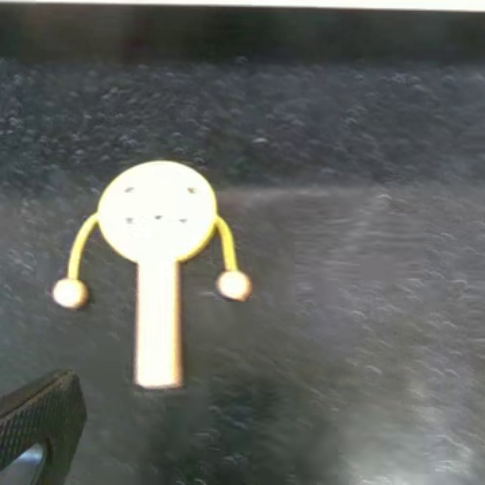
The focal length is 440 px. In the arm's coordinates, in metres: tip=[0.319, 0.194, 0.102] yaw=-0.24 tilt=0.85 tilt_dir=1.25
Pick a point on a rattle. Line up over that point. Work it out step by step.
Rattle: pixel (156, 243)
Where the gripper would land: (275, 393)
Offset right in the picture ≈ -0.054 m
Offset up in the picture ≈ 0.062 m
Picture right, in the arm's axes = (cos(yaw), sin(yaw)) = (cos(-0.24), sin(-0.24)) = (0.971, -0.238)
Picture up, in the arm's axes = (-sin(yaw), cos(yaw)) = (0.238, 0.971)
Move = offset right × picture right + offset up × picture up = -0.054 × (0.971, -0.238) + 0.062 × (0.238, 0.971) = (-0.038, 0.073) m
Goal = tip + move = (0.319, 0.194) + (-0.038, 0.073) = (0.281, 0.267) m
Distance to move = √((-0.038)² + 0.073²) = 0.082 m
Lined up already (within 0.02 m)? 0.082 ≥ 0.02, so no
